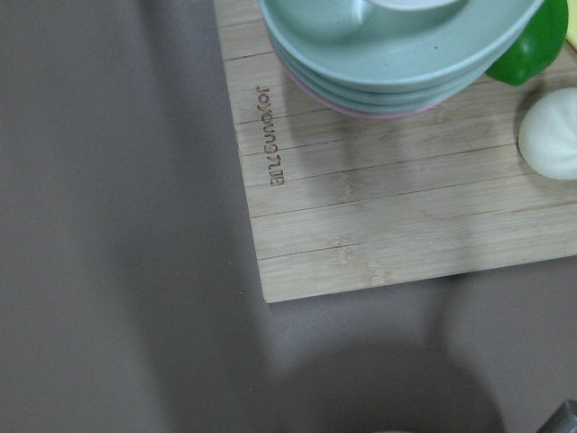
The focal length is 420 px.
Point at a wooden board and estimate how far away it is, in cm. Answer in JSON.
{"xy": [429, 194], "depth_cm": 29.7}
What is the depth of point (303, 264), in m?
0.303
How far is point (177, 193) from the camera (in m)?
0.318
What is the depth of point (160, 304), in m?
0.325
